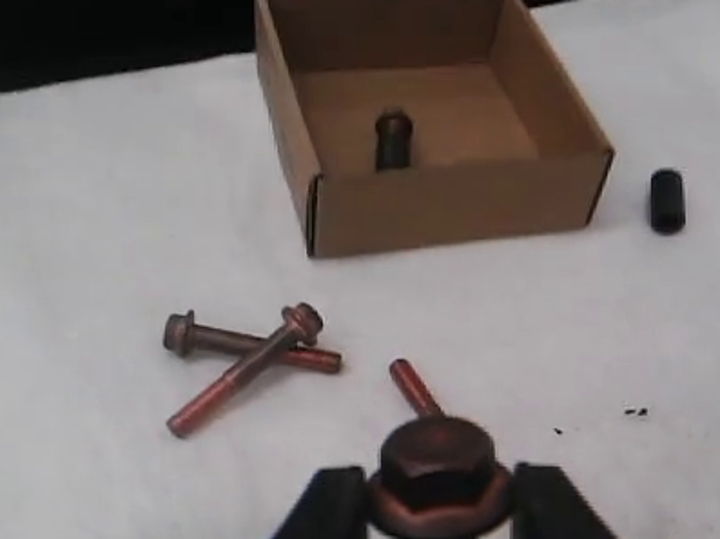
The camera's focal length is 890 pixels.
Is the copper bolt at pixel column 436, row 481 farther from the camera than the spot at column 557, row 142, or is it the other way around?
The spot at column 557, row 142, by depth.
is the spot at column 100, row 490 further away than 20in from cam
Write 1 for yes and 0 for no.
0
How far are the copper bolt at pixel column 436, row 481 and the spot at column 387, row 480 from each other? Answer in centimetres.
That's roughly 0.7cm.
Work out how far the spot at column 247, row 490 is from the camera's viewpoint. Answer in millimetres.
Approximately 338mm.
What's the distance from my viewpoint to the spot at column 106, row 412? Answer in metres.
Its depth is about 0.357m.
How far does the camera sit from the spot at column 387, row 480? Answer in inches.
Its depth is about 4.4in.
